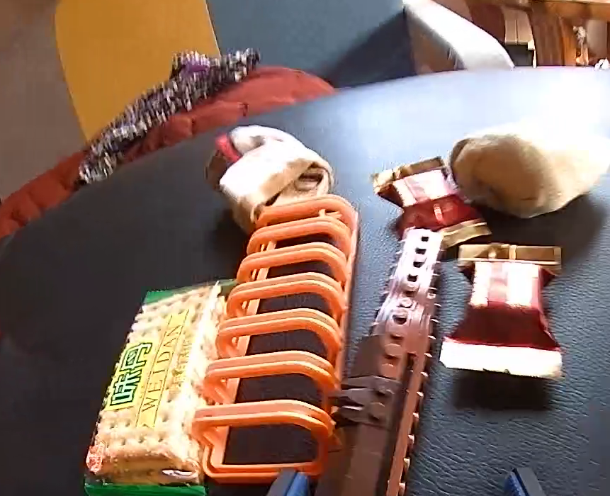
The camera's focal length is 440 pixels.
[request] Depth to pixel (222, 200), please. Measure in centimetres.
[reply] Approx. 29.5 centimetres.
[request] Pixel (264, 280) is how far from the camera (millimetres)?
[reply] Approx. 172 millimetres.
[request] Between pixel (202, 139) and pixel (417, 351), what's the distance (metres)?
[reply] Approx. 0.343 metres.
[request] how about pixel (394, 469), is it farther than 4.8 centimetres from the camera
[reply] Yes.
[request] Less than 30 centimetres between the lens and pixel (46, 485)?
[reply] Yes.
